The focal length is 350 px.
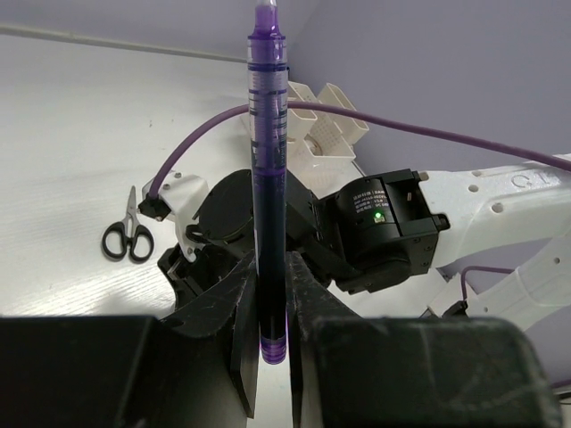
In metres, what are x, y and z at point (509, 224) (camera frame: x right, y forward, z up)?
(0.162, 0.252, -0.004)

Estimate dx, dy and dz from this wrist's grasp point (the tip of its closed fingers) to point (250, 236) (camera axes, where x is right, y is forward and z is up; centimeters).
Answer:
(-1.9, 7.7, 0.5)

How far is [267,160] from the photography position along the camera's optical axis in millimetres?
93

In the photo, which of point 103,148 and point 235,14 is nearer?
point 103,148

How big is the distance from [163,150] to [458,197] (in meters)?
0.437

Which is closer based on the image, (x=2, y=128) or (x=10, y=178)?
(x=10, y=178)

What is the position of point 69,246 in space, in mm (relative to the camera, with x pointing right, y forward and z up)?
(-242, 382, -30)

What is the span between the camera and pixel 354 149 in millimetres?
921

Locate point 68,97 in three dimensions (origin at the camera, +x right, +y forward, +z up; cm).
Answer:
(-31.9, 50.1, 17.6)

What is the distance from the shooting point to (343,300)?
0.562 metres

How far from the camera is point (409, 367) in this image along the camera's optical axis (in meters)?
0.031

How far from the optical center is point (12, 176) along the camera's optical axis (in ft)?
1.289

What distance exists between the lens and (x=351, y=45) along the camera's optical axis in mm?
860

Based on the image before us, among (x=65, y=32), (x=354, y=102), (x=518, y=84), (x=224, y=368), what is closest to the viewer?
(x=224, y=368)

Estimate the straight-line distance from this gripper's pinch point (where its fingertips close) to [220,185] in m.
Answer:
0.118

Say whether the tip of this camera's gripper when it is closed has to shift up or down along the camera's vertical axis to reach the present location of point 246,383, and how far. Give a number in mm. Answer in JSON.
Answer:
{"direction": "down", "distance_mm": 28}

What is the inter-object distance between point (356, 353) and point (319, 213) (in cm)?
24.7

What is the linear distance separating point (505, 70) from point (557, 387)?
64.2cm

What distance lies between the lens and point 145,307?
389mm

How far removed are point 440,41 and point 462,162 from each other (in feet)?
0.848

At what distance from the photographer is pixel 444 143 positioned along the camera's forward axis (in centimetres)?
76.6

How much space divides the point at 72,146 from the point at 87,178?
0.055 meters

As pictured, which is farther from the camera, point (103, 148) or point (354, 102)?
point (354, 102)

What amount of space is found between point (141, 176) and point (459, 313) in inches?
19.27

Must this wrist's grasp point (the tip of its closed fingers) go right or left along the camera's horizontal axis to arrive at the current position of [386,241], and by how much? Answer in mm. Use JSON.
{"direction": "right", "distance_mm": 72}

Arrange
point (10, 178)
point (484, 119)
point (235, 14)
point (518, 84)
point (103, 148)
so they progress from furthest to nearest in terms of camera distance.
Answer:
point (235, 14), point (484, 119), point (518, 84), point (103, 148), point (10, 178)

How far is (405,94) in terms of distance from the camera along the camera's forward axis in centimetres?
79.9
